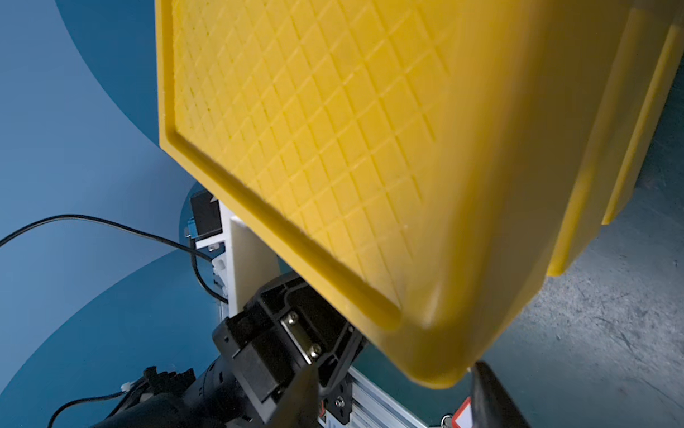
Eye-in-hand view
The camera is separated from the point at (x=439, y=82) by 0.08 metres.
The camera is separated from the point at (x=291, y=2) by 0.11 metres.
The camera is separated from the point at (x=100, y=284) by 0.69 metres.
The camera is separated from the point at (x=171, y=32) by 0.17 metres.
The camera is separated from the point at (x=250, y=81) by 0.13 metres.
